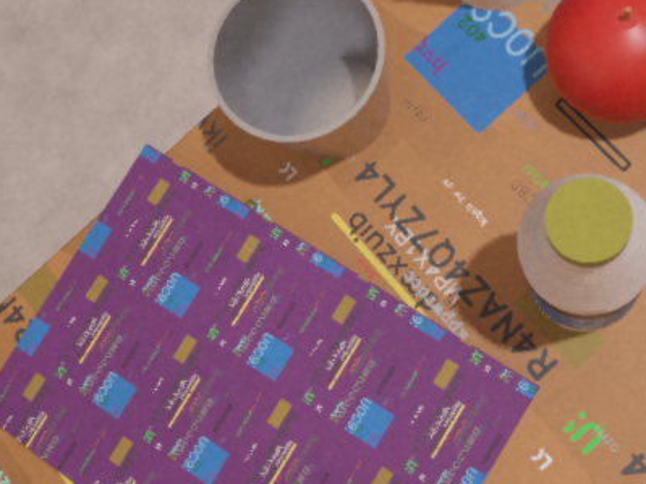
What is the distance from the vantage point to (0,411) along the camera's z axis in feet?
1.68

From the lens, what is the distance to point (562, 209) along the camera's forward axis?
1.089 feet

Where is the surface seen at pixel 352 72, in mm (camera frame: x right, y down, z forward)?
(16, -92, 520)

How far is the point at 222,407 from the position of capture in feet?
1.59

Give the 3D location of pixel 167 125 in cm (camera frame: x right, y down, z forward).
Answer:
(-23.1, -17.4, 145.1)

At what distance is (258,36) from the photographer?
48.3 centimetres

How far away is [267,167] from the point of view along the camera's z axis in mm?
528

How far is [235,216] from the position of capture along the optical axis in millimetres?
499

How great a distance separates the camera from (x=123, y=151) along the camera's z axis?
146.1cm

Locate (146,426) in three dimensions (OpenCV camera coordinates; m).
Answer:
(-0.087, 0.092, 0.492)

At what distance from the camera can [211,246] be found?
1.638ft

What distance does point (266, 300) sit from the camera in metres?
0.49
